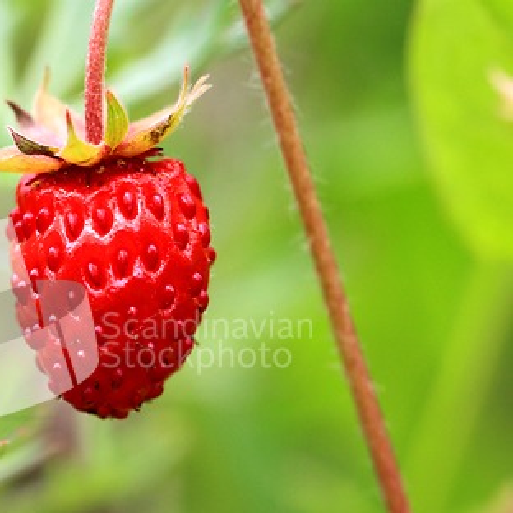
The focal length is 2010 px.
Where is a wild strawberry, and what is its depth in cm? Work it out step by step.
Pixel: (109, 244)
Edge pixels: (43, 86), (138, 405)
Apparent span = sqrt((138 - 43)**2 + (405 - 86)**2) = 333 px
True span ~ 1.8 cm
Depth = focal length * true span / apparent span = 2010 * 1.8 / 333 = 10.9 cm
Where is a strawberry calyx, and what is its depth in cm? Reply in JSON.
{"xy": [68, 132], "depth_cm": 10.9}
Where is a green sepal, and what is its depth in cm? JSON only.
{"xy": [161, 120], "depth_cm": 10.8}
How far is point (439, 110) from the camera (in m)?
0.14
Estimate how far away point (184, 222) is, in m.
0.11
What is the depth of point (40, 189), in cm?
11.2
